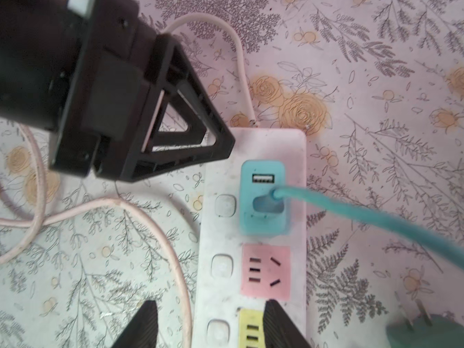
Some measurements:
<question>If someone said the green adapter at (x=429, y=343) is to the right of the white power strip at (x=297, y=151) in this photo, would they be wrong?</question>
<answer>no</answer>
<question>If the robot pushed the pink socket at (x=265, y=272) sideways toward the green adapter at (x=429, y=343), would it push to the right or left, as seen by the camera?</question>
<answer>right</answer>
